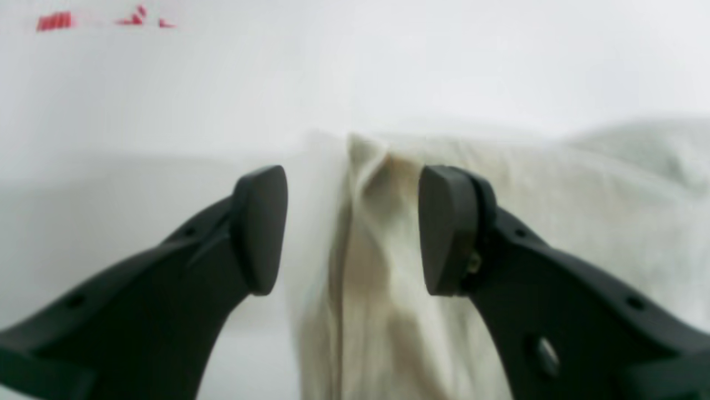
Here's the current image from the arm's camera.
Depth to the spot at [192, 159], please.
Answer: around 14.6 cm
Are the camera and the shirt at [376, 233] separated by more than 5.9 cm? True or false?
Answer: true
what is the distance from camera to the spot at [255, 40] minus the distance to the spot at [244, 220]
Answer: around 6.0 cm
Please report the distance between the lens and the spot at [515, 16].
Answer: around 14.1 cm
Is the camera more than 31 cm away from the spot at [630, 164]? True or false?
Answer: false
